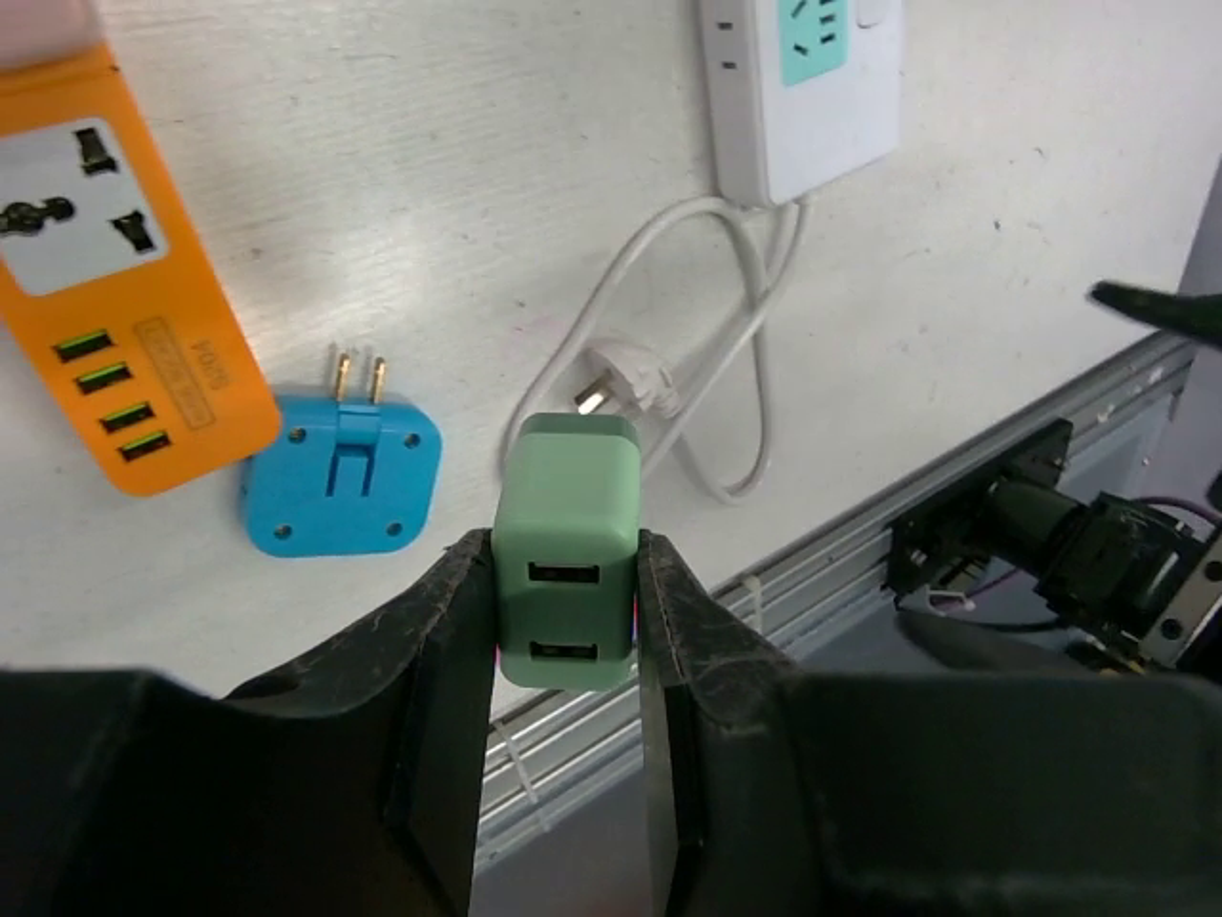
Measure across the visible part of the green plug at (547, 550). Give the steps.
Physical size ≈ 2.5 cm
Edges: (492, 548), (635, 554)
Size in the image = √((635 - 492)² + (554 - 548)²) = 143 px
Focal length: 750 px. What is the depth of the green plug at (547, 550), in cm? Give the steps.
Distance = focal length · physical size / size in the image = 750 · 2.5 / 143 = 13.1 cm
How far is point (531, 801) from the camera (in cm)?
10.1
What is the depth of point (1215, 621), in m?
0.391
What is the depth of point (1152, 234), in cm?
54.3
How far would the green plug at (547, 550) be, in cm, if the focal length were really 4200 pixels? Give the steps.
Distance = focal length · physical size / size in the image = 4200 · 2.5 / 143 = 73.4 cm
